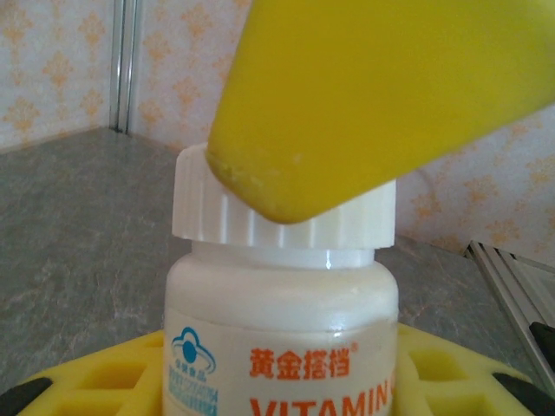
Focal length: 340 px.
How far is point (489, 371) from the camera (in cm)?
6.2
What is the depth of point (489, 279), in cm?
52.6
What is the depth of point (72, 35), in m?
0.53
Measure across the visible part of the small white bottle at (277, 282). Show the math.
True size ≈ 4.2 cm
Endpoints: (168, 280), (397, 286)
Size in pixels = √((397 - 168)² + (286 - 280)²) = 229 px
